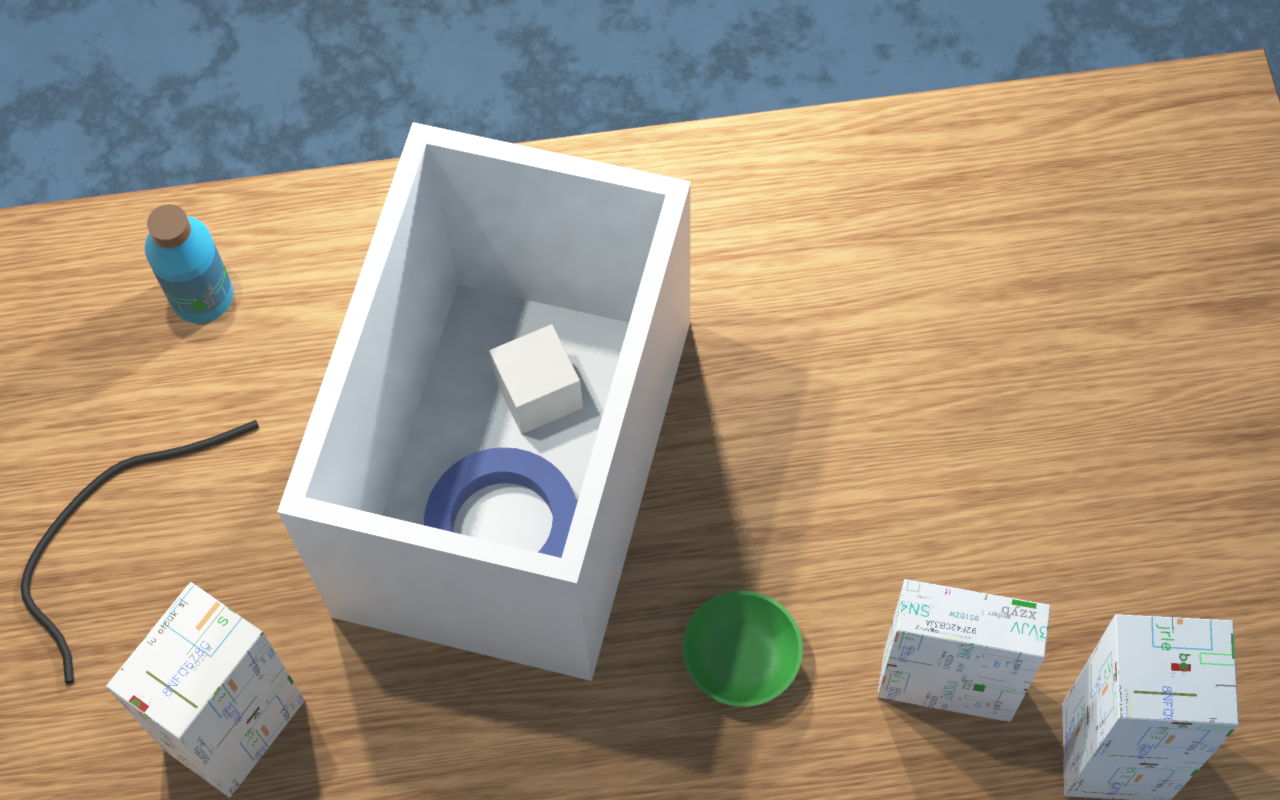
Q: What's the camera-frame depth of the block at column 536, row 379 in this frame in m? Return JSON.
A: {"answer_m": 1.57}
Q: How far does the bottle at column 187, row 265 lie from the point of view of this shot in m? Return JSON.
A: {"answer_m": 1.58}
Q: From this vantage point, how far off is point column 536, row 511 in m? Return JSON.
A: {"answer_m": 1.58}
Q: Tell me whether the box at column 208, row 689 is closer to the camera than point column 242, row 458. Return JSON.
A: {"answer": true}
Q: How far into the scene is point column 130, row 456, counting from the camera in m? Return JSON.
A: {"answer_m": 1.61}
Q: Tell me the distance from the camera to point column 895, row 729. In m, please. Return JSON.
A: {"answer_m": 1.51}
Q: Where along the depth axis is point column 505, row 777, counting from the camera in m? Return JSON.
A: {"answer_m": 1.50}
